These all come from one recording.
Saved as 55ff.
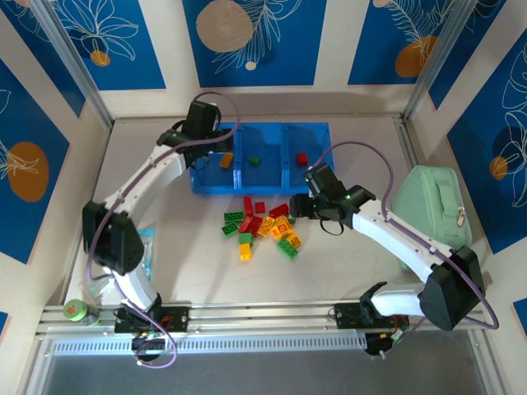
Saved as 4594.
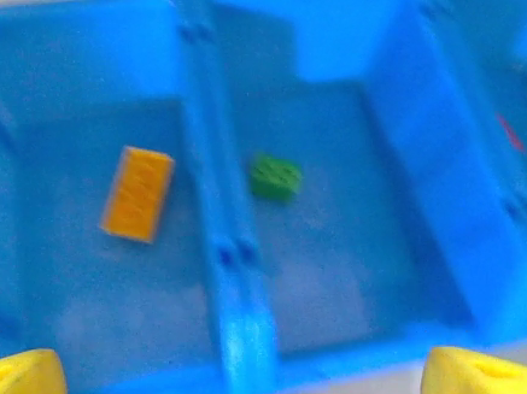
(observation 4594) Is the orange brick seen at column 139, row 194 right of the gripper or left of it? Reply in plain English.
With respect to the fingers, the orange brick seen at column 139, row 194 is located on the left.

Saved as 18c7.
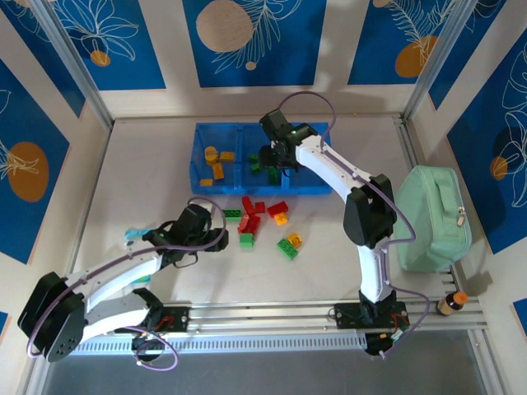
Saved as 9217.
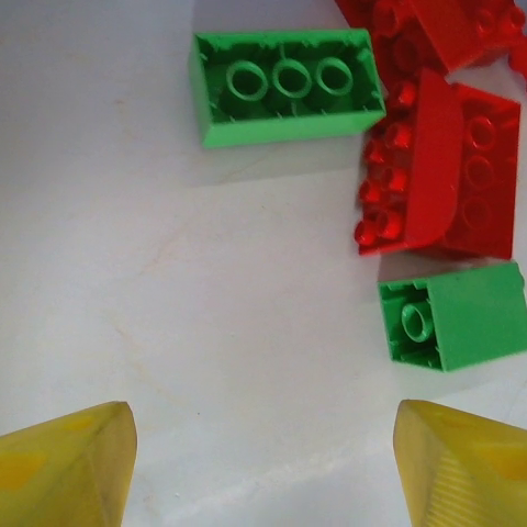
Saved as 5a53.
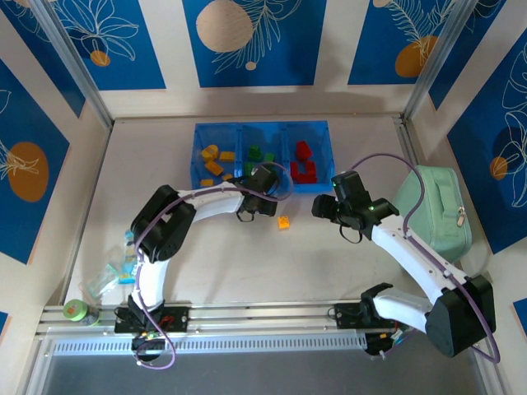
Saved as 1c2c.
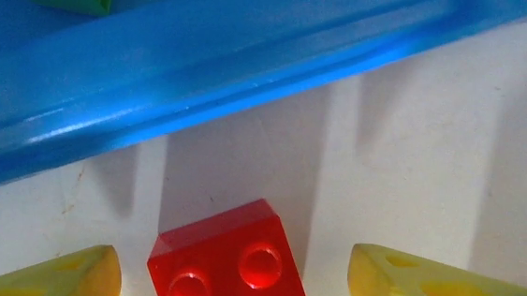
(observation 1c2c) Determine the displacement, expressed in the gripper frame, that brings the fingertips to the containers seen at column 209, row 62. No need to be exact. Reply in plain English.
In gripper coordinates, the offset from the fingertips to the containers seen at column 209, row 62 is 4 mm left, 59 mm up and 24 mm back.

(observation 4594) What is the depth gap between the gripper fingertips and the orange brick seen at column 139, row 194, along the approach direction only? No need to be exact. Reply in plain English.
Measured along the approach axis, the fingertips are short of the orange brick seen at column 139, row 194 by 225 mm.

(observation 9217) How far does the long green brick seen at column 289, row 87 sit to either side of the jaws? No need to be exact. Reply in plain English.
The horizontal offset in the image from the tool tip to the long green brick seen at column 289, row 87 is 9 mm right.

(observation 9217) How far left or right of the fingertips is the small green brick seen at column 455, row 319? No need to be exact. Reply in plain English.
The horizontal offset in the image from the tool tip to the small green brick seen at column 455, row 319 is 63 mm right.

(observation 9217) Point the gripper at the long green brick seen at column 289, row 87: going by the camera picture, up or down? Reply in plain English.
Aiming the end effector at the long green brick seen at column 289, row 87 requires, in the camera image, a move up.

